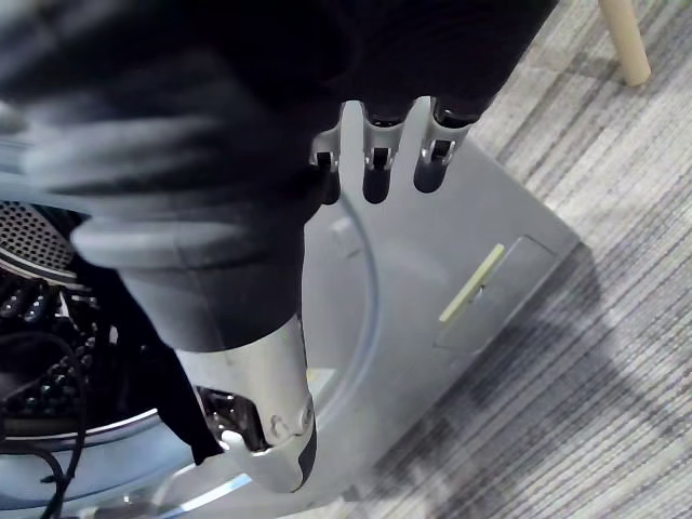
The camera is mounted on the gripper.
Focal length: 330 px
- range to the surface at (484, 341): 423 millimetres
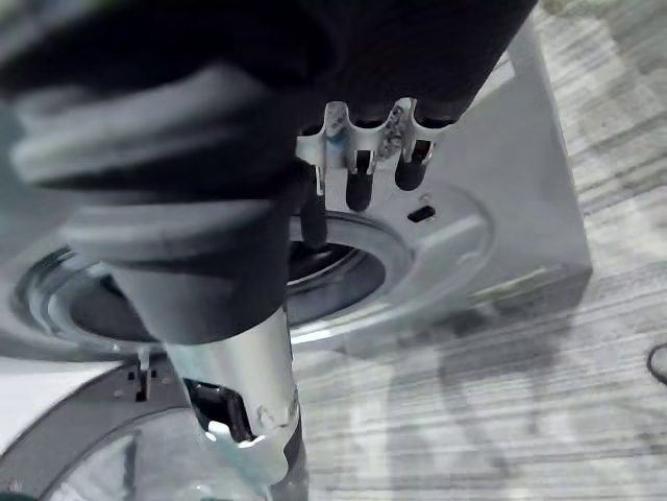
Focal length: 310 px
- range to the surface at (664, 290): 442 millimetres
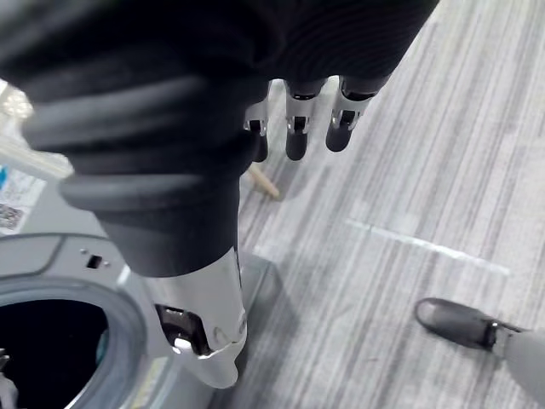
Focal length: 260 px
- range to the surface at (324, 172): 722 millimetres
